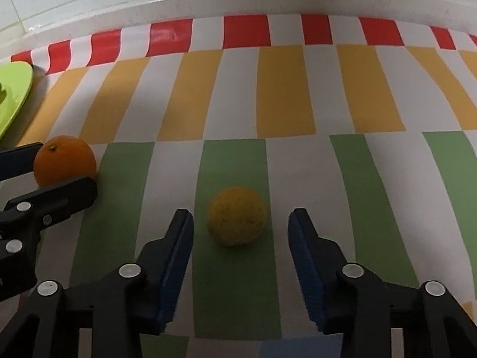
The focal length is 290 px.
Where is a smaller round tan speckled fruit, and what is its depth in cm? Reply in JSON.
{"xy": [237, 217], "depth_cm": 12.1}
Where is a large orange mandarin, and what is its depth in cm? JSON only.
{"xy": [64, 158], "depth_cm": 14.2}
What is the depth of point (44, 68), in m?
0.273
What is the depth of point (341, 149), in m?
0.166
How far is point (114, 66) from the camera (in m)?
0.255
